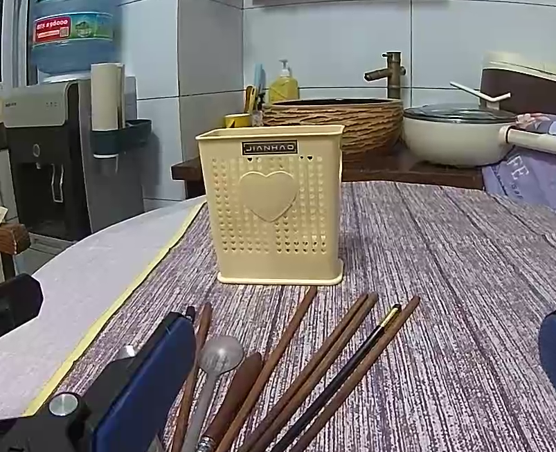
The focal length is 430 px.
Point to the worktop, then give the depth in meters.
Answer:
(469, 435), 0.215 meters

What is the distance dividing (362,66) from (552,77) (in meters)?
0.613

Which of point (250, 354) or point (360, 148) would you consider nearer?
point (250, 354)

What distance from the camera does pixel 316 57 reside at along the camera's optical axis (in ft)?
4.405

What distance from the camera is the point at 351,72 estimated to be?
1.318 meters

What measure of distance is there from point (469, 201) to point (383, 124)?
16.21 inches

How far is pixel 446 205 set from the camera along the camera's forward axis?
648 mm

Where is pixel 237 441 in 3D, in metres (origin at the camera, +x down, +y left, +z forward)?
(0.132, 0.030, 0.240)

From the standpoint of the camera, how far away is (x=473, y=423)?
0.224 metres

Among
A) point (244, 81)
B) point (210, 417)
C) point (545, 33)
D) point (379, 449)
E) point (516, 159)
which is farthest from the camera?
point (244, 81)

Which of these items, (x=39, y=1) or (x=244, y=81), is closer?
(x=39, y=1)

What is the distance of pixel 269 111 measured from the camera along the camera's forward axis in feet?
3.469

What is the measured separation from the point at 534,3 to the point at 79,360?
143.6 centimetres

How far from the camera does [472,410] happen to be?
233 millimetres

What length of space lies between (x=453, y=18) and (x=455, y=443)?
129.2 centimetres

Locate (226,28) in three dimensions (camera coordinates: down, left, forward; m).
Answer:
(-0.644, 0.192, 1.301)

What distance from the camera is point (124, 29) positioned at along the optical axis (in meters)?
1.127

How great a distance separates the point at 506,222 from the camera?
54.8 centimetres
